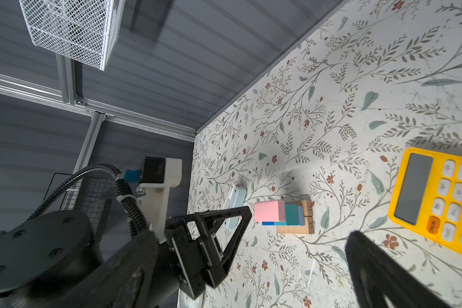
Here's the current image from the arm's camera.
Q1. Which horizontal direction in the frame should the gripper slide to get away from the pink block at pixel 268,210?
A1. left

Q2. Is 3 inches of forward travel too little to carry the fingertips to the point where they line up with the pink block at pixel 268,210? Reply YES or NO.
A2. YES

